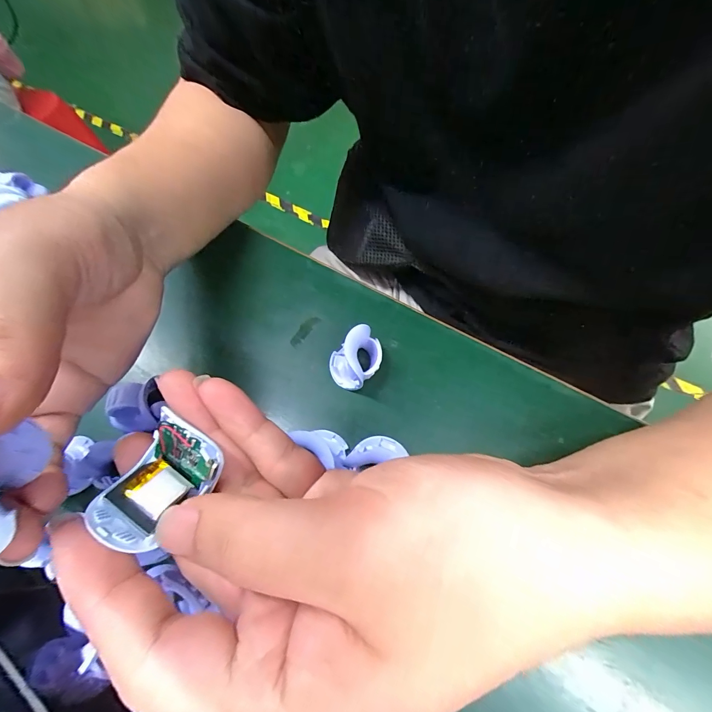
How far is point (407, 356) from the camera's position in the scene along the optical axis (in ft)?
0.770

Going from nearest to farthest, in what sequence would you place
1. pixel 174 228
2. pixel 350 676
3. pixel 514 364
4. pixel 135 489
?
pixel 350 676, pixel 135 489, pixel 174 228, pixel 514 364

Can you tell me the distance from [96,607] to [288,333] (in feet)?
0.572

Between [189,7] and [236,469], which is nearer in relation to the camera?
[236,469]

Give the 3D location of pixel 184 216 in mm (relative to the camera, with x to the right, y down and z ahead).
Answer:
(-105, -85, 211)

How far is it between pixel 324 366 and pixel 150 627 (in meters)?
0.161

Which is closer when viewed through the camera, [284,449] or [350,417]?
[284,449]

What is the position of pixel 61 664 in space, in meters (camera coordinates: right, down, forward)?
(-0.120, 0.125, 0.140)

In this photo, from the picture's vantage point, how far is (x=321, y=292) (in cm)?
25.9

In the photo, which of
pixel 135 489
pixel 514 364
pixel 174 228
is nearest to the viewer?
pixel 135 489

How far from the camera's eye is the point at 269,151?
0.308 m

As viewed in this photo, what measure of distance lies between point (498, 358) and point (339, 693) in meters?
0.198

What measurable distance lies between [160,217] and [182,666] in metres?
0.196

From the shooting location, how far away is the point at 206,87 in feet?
0.914

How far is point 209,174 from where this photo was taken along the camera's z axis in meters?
0.233

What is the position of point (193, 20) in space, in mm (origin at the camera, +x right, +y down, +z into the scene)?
(-116, -239, 246)

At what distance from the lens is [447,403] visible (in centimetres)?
21.7

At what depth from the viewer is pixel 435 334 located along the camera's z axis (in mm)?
246

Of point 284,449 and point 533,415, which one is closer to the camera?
point 284,449

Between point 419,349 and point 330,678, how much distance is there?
18.6cm

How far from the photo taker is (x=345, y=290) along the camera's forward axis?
260mm

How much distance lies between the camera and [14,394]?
0.306 feet

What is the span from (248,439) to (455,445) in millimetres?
127
